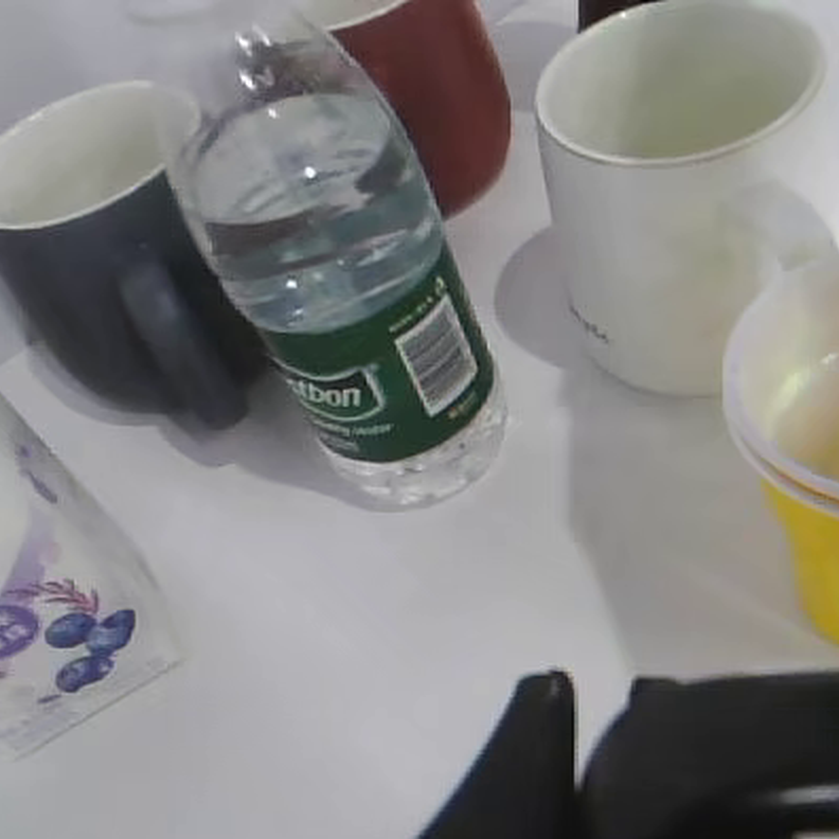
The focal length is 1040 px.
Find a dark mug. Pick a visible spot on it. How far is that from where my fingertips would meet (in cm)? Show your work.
Where the fingertips would meet: pixel (594, 747), depth ≈ 12.0 cm
Dark mug: pixel (98, 236), depth ≈ 31.3 cm
Forward = object depth − fingertip depth = 31.3 − 12.0 = 19.3 cm
Right of the fingertips ≈ -14.4 cm
Down from the fingertips ≈ -10.2 cm
Total distance = √(forward² + right² + down²) = √(19.3² + (-14.4)² + (-10.2)²) = 26.2 cm
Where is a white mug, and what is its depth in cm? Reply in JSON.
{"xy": [668, 183], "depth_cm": 27.3}
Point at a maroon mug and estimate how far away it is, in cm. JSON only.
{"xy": [435, 87], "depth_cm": 38.8}
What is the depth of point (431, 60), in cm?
38.2
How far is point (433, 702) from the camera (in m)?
0.282
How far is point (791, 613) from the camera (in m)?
0.278
